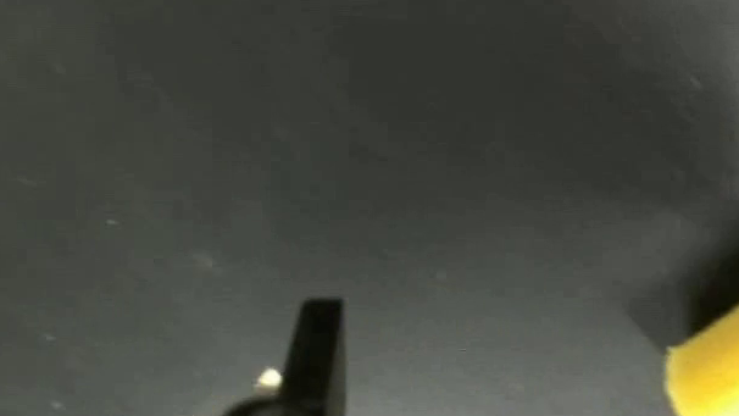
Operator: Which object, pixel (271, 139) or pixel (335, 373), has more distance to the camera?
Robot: pixel (271, 139)
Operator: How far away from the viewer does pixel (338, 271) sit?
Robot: roughly 27.0 cm
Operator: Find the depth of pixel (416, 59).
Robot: roughly 25.3 cm
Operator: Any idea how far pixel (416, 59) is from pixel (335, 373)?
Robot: roughly 13.4 cm
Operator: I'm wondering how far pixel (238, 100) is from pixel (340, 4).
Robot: roughly 4.3 cm
